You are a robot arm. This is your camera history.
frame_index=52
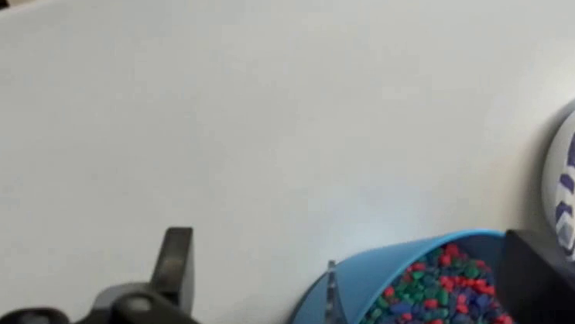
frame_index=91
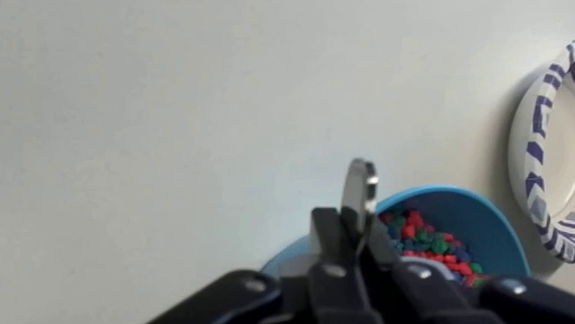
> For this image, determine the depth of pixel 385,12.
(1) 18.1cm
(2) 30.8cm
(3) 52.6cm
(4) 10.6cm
2
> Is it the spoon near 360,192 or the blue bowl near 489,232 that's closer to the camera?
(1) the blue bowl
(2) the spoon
2
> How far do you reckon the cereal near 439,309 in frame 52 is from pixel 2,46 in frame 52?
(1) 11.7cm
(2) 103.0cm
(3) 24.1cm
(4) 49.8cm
3
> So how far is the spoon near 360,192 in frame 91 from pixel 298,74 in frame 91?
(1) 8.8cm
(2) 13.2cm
2
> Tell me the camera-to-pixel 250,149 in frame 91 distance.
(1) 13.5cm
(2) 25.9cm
2
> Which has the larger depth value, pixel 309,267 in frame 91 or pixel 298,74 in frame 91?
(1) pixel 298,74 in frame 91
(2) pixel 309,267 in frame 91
1
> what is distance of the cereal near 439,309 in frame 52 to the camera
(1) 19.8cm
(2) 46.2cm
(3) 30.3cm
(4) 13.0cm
3
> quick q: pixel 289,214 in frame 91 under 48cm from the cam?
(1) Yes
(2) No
1
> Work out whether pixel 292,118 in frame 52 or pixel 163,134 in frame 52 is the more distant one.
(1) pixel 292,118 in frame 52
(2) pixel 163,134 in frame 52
1
